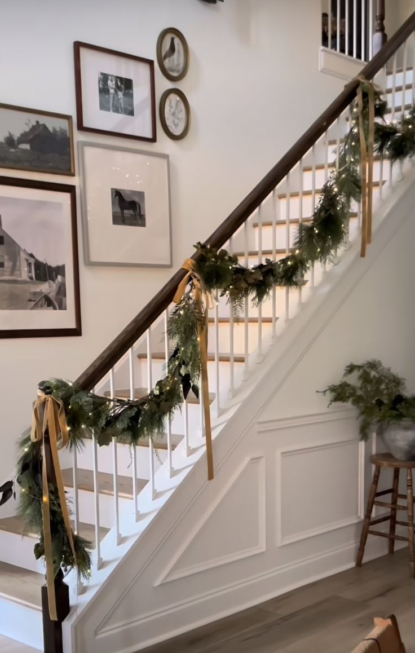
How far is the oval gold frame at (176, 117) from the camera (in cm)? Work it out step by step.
Opposite edges: (174, 87), (174, 140)
Actual size ≈ 33.6 cm
Apparent size = 140 - 87 = 53 px
Focal length ≈ 680 px
Depth = focal length · actual size / apparent size = 680 · 33.6 / 53 = 431.1 cm
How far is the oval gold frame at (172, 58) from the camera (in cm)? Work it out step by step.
Opposite edges: (172, 27), (172, 82)
Actual size ≈ 34.4 cm
Apparent size = 82 - 27 = 55 px
Depth = focal length · actual size / apparent size = 680 · 34.4 / 55 = 425.3 cm
